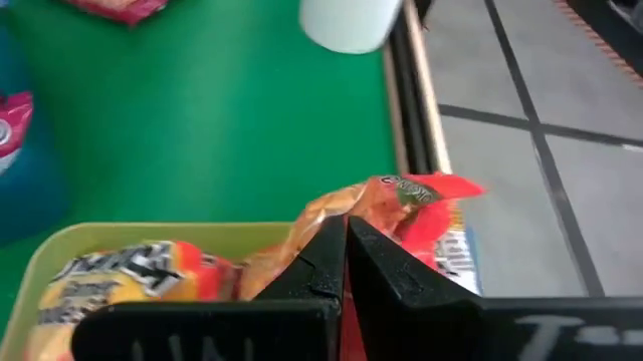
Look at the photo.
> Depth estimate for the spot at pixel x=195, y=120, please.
Around 275 mm.
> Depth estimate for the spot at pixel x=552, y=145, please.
Around 1671 mm.
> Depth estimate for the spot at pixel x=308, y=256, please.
Around 76 mm.
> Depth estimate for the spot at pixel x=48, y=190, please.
Around 194 mm.
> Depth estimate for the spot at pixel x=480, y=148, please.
Around 1571 mm.
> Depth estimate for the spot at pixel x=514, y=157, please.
Around 1581 mm.
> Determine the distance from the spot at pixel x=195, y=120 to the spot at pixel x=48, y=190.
Around 114 mm.
